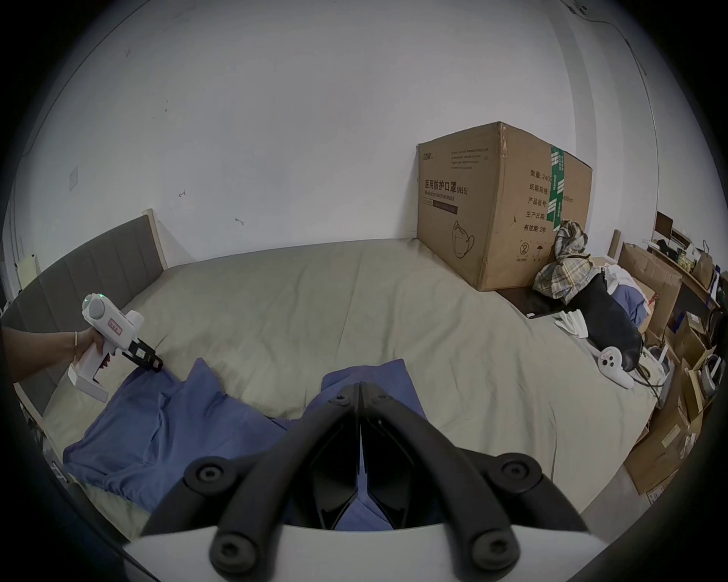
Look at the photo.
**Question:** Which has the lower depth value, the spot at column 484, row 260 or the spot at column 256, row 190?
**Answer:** Pretty sure it's the spot at column 484, row 260.

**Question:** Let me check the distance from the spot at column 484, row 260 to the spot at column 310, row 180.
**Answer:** About 82.7cm, straight-line.

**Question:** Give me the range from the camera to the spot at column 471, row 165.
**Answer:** Around 53.5cm.

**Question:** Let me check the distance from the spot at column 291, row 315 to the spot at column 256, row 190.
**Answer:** Around 75.4cm.

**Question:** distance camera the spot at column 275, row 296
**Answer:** 59.6cm, roughly.

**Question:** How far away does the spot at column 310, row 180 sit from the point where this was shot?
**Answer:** I'd estimate 91.9cm.

